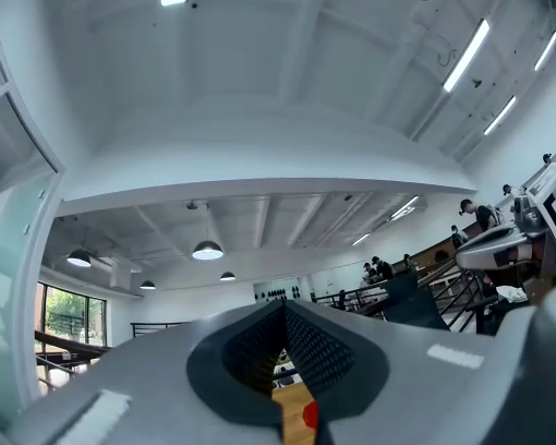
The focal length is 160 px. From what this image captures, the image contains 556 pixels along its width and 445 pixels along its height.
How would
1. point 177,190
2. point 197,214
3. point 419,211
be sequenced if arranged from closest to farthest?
point 177,190 < point 197,214 < point 419,211

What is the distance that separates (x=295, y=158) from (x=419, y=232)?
6135 mm

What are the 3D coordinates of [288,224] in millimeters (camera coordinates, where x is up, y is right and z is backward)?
(-56, 362, -5704)

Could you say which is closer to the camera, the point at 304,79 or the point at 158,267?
the point at 304,79

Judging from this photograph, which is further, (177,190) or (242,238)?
(242,238)

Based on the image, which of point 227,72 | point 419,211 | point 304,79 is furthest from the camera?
point 419,211

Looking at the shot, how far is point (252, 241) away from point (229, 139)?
4958 millimetres

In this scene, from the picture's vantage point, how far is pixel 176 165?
1.257 m

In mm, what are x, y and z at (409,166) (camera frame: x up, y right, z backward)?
(872, 2028, -2057)

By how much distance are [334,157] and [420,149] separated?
259.0cm

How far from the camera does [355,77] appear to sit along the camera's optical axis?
73.03 inches

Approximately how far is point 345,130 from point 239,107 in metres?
1.506

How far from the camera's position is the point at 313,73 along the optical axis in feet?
5.976

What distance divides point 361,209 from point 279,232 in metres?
3.061

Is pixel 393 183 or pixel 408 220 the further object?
pixel 408 220

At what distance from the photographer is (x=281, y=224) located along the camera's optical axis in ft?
18.422

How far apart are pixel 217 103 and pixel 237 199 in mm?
2290

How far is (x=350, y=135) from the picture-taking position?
80.70 inches

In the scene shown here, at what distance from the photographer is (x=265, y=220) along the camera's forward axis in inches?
201.28

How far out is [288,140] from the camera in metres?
1.689

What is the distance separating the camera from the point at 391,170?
184.1 cm

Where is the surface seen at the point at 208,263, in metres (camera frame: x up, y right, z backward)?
(-1.642, -2.779, -6.229)

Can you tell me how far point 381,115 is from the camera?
2.369 m
